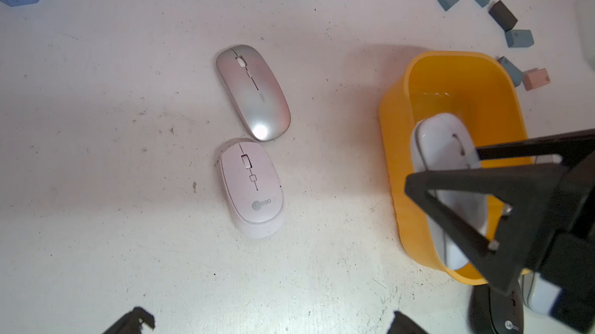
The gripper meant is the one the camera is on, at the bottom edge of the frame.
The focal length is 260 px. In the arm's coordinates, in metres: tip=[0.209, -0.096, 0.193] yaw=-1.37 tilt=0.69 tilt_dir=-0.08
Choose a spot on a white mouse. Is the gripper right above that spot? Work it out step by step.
White mouse: at (251, 181)
Going straight down, the gripper lands at: (223, 270)
Offset right in the picture ~ 0.022 m
Offset up in the picture ~ 0.085 m
Picture right, in the arm's axes = (cos(yaw), sin(yaw)) = (cos(-1.37), sin(-1.37)) = (0.199, -0.980)
Picture up, in the arm's axes = (-sin(yaw), cos(yaw)) = (0.980, 0.199)
Move = offset right * picture right + offset up * picture up = 0.022 * (0.199, -0.980) + 0.085 * (0.980, 0.199) = (0.088, -0.005) m
New position = tip + move = (0.209, -0.096) + (0.088, -0.005) = (0.297, -0.101) m
Length of the move = sqrt(0.088**2 + (-0.005)**2) = 0.088 m
Lined up (within 0.02 m)? 0.088 >= 0.02, so no
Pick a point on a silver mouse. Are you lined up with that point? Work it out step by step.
Silver mouse: at (251, 84)
Going straight down, the gripper lands at: (223, 270)
Offset right in the picture ~ 0.024 m
Offset up in the picture ~ 0.194 m
Picture right, in the arm's axes = (cos(yaw), sin(yaw)) = (cos(-1.37), sin(-1.37)) = (0.199, -0.980)
Picture up, in the arm's axes = (-sin(yaw), cos(yaw)) = (0.980, 0.199)
Move = offset right * picture right + offset up * picture up = 0.024 * (0.199, -0.980) + 0.194 * (0.980, 0.199) = (0.195, 0.015) m
New position = tip + move = (0.209, -0.096) + (0.195, 0.015) = (0.404, -0.081) m
Length of the move = sqrt(0.195**2 + 0.015**2) = 0.196 m
Lined up (within 0.02 m)? 0.196 >= 0.02, so no
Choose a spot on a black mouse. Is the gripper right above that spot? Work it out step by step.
Black mouse: at (495, 310)
Going straight down, the gripper lands at: (223, 270)
Offset right in the picture ~ 0.328 m
Offset up in the picture ~ -0.050 m
Picture right, in the arm's axes = (cos(yaw), sin(yaw)) = (cos(-1.37), sin(-1.37)) = (0.199, -0.980)
Picture up, in the arm's axes = (-sin(yaw), cos(yaw)) = (0.980, 0.199)
Move = offset right * picture right + offset up * picture up = 0.328 * (0.199, -0.980) + (-0.050) * (0.980, 0.199) = (0.016, -0.331) m
New position = tip + move = (0.209, -0.096) + (0.016, -0.331) = (0.225, -0.427) m
Length of the move = sqrt(0.016**2 + (-0.331)**2) = 0.331 m
Lined up (within 0.02 m)? 0.331 >= 0.02, so no
